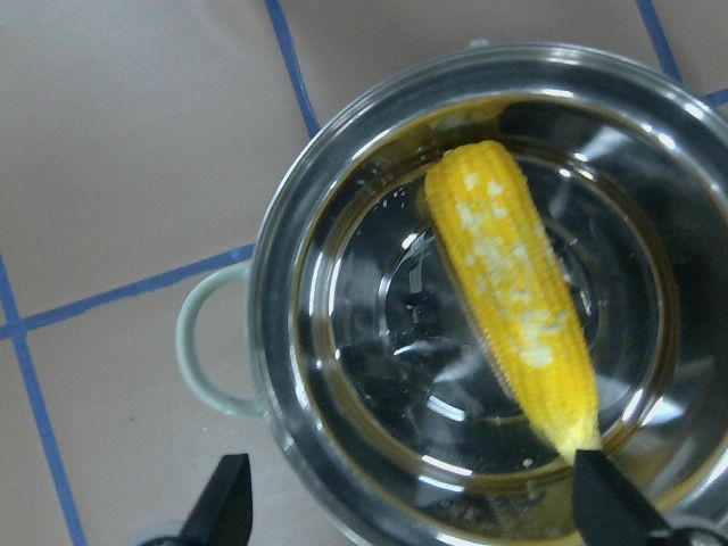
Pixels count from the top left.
Do you need to move left to be aligned with the bright yellow corn cob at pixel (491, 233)? True or false?
Answer:
false
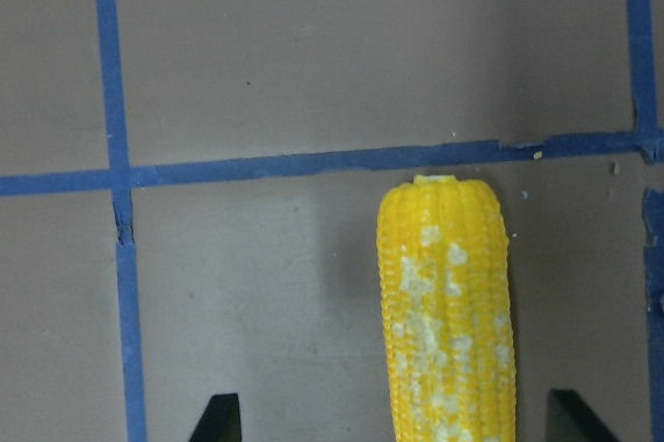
Do you need to move left to be aligned with the bright yellow corn cob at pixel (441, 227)? True or false?
Answer:
false
